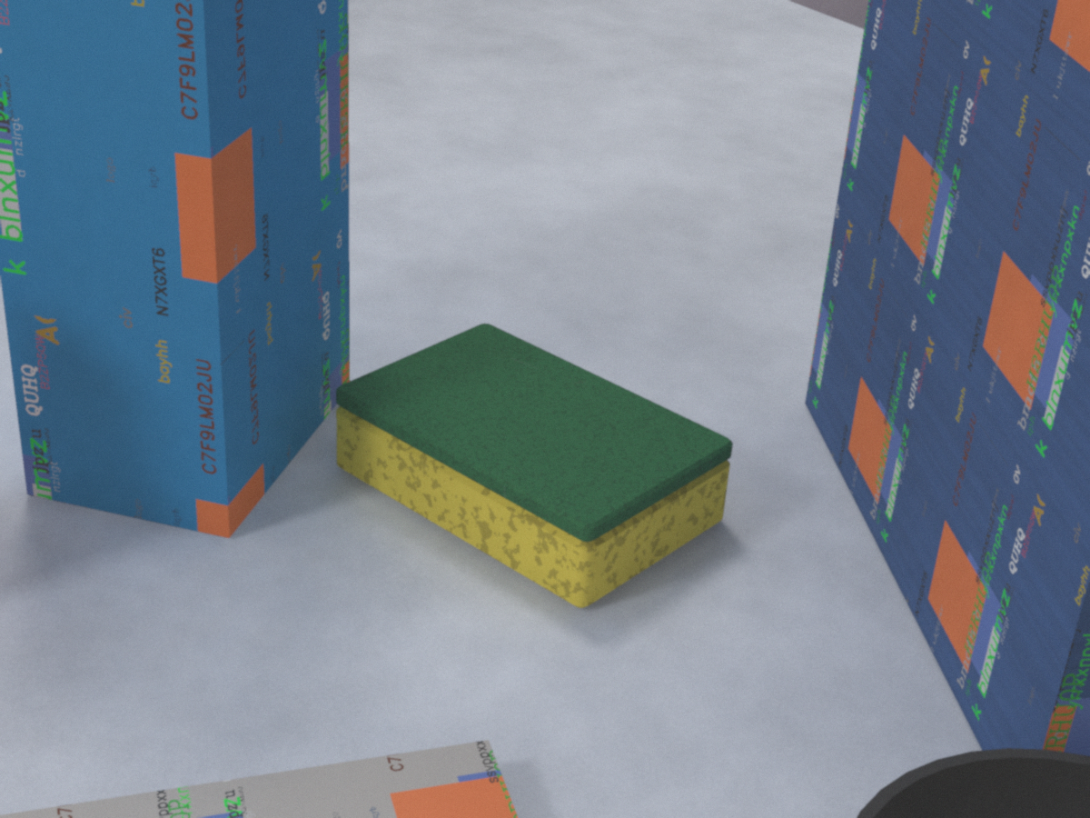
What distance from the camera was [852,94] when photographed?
0.843 meters

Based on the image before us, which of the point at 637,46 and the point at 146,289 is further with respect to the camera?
the point at 637,46

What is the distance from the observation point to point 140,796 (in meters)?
0.363

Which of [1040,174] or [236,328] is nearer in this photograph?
[1040,174]

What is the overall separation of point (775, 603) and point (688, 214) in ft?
0.896

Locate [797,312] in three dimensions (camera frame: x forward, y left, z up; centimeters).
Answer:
(61.7, -9.6, 3.7)

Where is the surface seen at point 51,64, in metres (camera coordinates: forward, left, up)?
(0.409, 0.124, 0.087)

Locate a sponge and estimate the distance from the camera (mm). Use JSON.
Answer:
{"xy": [533, 460], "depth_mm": 460}

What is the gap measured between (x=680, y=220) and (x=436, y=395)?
0.231 metres

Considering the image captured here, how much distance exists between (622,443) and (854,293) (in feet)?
0.301

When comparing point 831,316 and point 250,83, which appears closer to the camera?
point 250,83

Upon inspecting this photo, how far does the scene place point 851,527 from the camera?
0.492 metres

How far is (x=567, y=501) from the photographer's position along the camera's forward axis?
17.42 inches

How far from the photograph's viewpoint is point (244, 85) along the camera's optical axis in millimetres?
421

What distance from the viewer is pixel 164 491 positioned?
0.465 meters

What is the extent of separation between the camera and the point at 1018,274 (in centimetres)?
38.2

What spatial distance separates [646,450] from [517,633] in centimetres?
6.8

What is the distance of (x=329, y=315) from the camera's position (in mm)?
514
